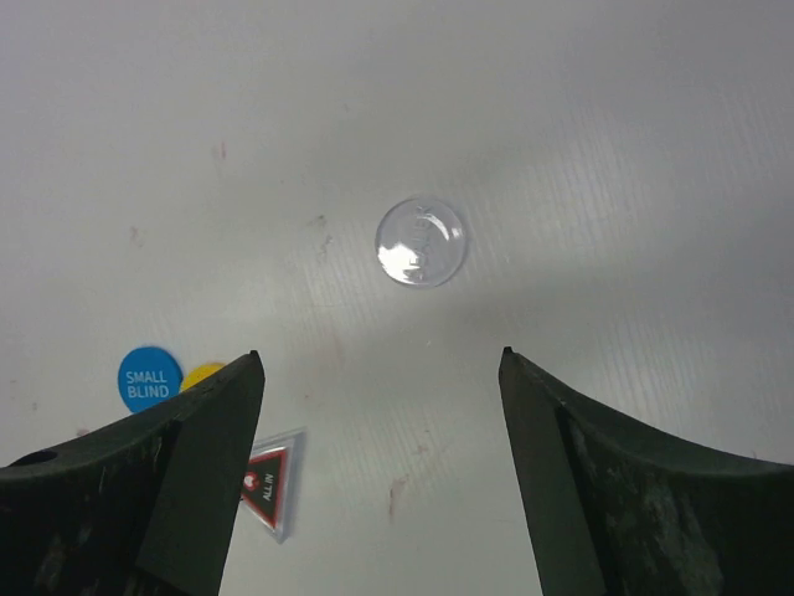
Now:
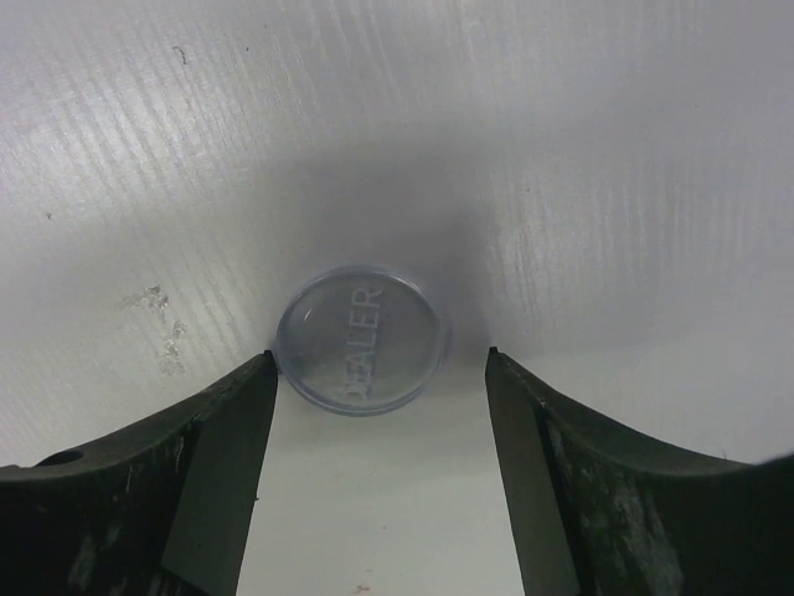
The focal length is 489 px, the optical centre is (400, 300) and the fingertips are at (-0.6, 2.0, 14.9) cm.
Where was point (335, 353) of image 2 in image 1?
[405, 244]
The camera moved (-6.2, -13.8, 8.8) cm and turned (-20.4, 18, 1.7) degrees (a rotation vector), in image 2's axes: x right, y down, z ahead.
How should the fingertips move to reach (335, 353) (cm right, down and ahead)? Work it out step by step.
Same point in image 1: (405, 244)
Lens distortion: small
Without the rotation = (405, 244) rotated by (20.4, -18, -1.7) degrees = (231, 44)
Disparity in y = 44 - 353 = -309 px
Pixels from centre = 44 - 300 = -256 px
Depth = (focal length × move down - pixels from centre × move ahead) / disparity = (489 × (-13.8) - (-256) × 8.8) / (-309) = (-6748.2 - (-2252.8)) / (-309) = -4495.4 / (-309) = 14.5 cm
Right of the camera = (x - centre x) × depth / focal length = (335 - 400) × 14.5 / 489 = -1.9 cm
Down from the camera = (y - centre y) × depth / focal length = (353 - 300) × 14.5 / 489 = 1.6 cm
Offset = (right, down, depth) - fingertips = (-1.9, 1.6, 14.5) - (-0.6, 2.0, 14.9) = (-1.3, -0.4, -0.4) cm
Between the fingers? yes
